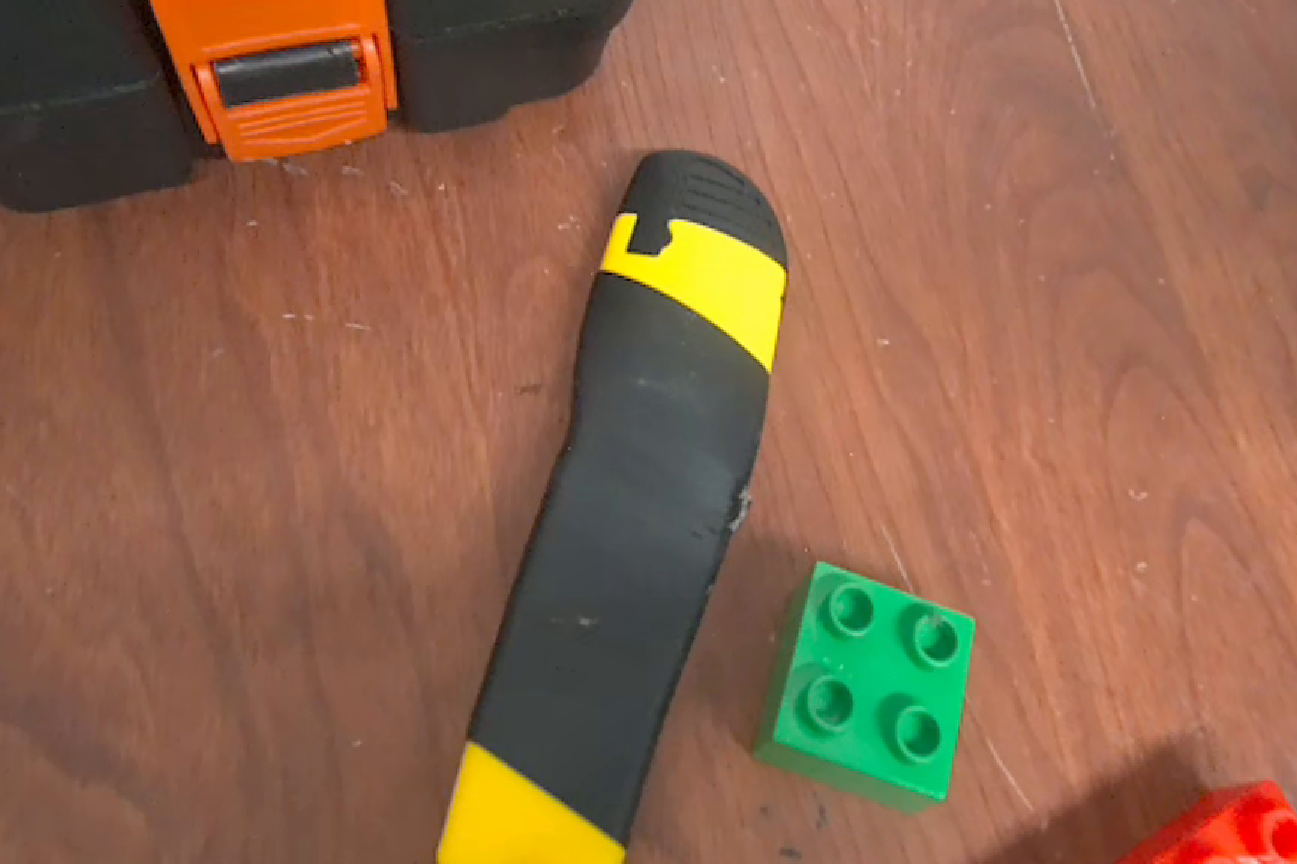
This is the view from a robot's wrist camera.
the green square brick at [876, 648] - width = 3.3 centimeters
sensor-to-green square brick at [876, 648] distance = 17.9 centimeters
